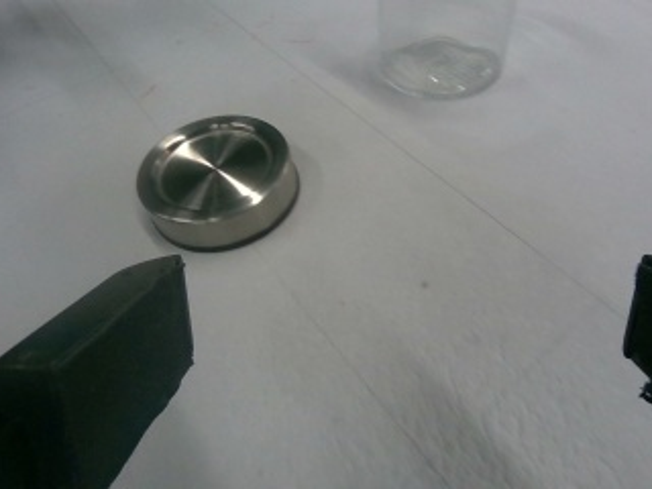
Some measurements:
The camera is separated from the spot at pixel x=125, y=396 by 2.7 in.
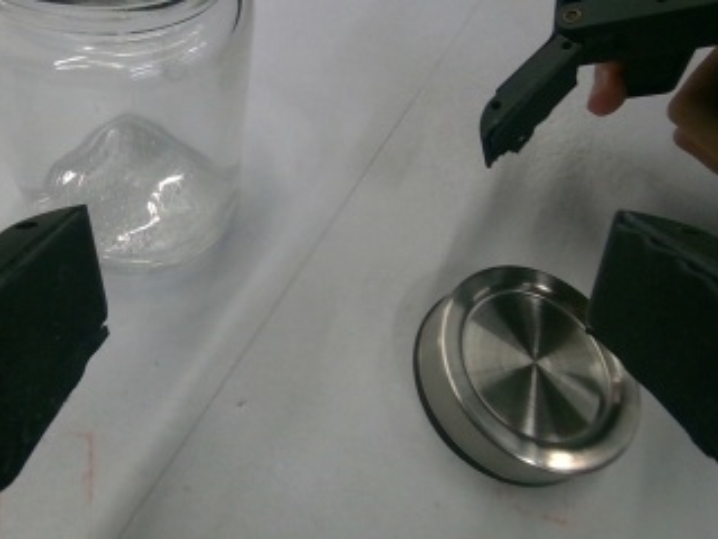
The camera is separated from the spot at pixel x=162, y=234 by 6.8 in.
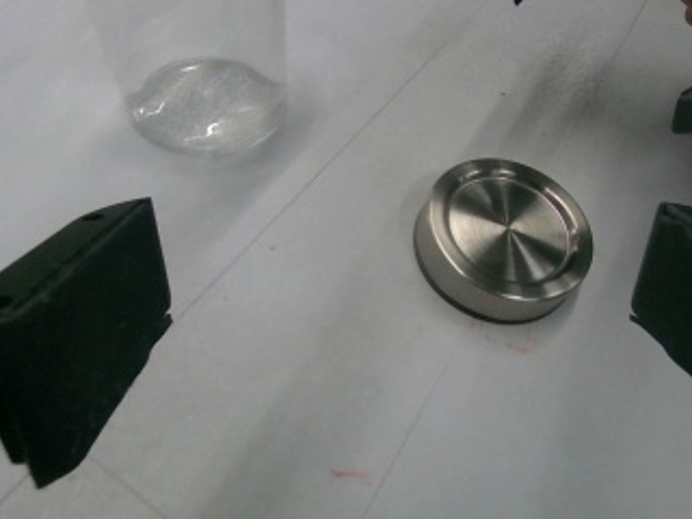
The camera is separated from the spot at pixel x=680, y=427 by 6.7 in.
